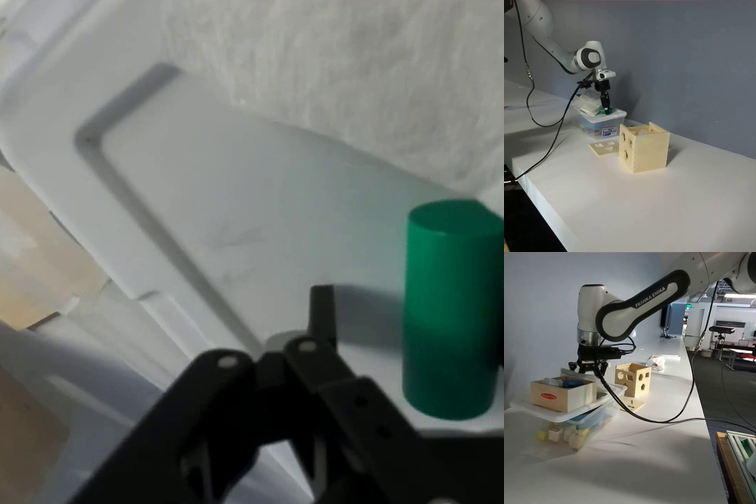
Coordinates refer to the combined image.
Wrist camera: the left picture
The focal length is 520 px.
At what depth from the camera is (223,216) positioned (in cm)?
15.7

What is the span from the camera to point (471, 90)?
0.293ft

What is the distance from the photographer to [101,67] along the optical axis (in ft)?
0.454

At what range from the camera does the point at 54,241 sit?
301 millimetres

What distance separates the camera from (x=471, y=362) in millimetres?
138

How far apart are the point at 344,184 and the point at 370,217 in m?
0.013

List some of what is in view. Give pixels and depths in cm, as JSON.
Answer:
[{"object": "translucent bin lid", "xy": [205, 209], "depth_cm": 15.7}, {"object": "solid green cylinder", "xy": [459, 308], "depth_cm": 13.1}]

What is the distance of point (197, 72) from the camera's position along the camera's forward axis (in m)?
0.111

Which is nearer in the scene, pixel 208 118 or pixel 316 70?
pixel 316 70

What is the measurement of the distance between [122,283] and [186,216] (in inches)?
1.30

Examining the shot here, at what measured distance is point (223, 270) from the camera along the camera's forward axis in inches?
6.57

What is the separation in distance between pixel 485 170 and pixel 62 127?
0.365 ft

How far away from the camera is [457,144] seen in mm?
97

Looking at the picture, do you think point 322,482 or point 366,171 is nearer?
point 322,482

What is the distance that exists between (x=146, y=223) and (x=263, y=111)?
0.064m

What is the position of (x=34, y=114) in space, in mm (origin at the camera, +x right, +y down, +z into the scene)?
(-58, -37, 149)

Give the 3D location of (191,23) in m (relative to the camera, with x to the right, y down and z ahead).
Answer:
(-0.011, -0.044, 0.103)

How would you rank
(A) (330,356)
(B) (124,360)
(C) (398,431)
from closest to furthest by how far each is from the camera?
(C) (398,431), (A) (330,356), (B) (124,360)
